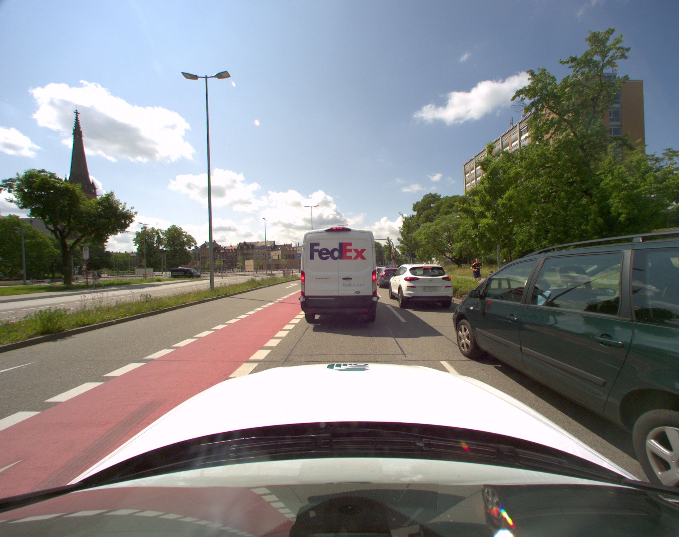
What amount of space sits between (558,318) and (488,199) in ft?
26.8

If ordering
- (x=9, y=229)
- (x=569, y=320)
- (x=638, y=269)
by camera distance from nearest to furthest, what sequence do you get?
(x=638, y=269)
(x=569, y=320)
(x=9, y=229)

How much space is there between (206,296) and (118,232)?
2401cm

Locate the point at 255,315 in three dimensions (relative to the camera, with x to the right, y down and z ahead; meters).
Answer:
(-2.88, 1.55, 8.22)

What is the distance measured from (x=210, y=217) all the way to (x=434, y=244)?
28.4 meters

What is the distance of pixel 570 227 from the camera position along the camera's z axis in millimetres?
16387

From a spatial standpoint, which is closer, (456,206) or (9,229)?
(456,206)

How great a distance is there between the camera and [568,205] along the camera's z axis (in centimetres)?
1769

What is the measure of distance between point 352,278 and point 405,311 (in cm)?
327

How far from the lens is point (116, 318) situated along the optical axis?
7.46 metres

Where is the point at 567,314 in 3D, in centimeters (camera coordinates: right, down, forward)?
(200, 42, 228)

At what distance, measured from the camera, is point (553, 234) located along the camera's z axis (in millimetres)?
17004

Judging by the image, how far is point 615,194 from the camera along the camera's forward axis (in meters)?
13.2

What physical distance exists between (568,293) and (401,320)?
471 centimetres

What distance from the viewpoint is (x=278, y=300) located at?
12.1 m

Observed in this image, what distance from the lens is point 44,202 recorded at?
23435mm

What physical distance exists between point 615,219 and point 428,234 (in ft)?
68.5

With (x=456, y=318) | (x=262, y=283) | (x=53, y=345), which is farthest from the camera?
(x=262, y=283)

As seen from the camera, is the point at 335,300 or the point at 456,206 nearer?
the point at 335,300

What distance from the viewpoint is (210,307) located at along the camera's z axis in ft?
32.5

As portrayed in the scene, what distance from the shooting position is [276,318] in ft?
25.3

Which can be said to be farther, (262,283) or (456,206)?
(262,283)

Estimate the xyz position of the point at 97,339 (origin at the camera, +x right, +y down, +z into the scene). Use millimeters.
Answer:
(-5401, 1565, 5552)
